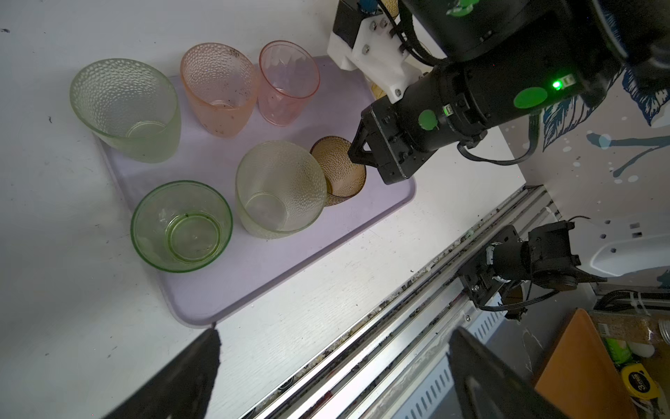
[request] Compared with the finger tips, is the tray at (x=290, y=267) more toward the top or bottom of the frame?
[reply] top
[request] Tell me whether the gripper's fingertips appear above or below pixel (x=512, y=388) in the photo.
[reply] above
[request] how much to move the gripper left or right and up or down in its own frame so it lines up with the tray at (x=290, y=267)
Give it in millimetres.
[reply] left by 53 mm; down by 116 mm
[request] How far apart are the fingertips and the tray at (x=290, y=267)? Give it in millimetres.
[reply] 217 mm
